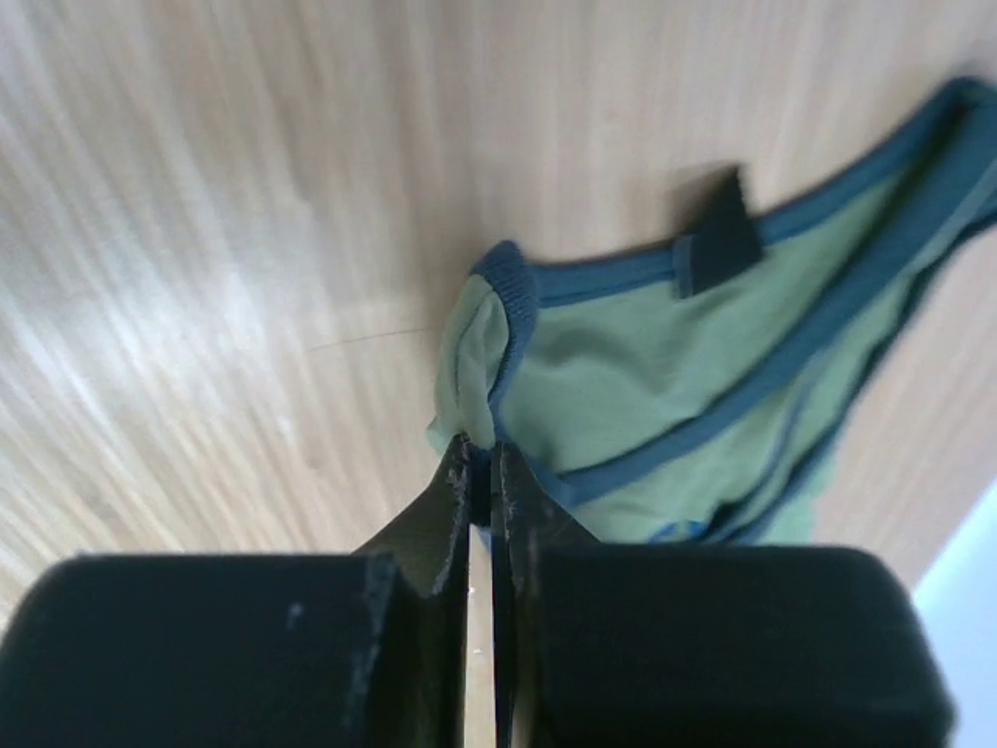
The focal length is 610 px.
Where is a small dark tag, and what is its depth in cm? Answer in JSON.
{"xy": [722, 245], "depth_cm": 21.3}
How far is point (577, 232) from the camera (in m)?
0.20
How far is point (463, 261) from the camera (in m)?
0.19
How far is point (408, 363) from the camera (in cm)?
20.7
